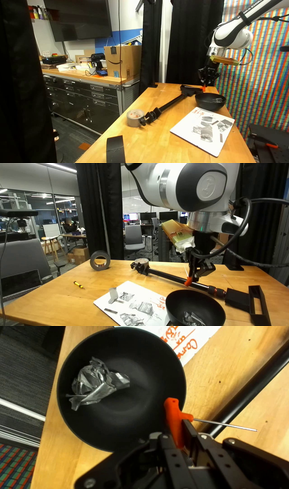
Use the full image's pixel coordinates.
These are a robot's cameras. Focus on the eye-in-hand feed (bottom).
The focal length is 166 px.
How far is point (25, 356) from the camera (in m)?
0.948
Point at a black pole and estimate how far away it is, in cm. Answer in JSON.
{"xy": [251, 390], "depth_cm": 30.5}
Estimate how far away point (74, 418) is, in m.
0.225
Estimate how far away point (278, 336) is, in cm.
32.7
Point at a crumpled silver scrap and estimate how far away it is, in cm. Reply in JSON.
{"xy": [94, 384], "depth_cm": 23.4}
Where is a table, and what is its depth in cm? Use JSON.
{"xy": [58, 457], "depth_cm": 29.7}
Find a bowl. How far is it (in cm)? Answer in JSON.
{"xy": [135, 396], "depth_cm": 28.9}
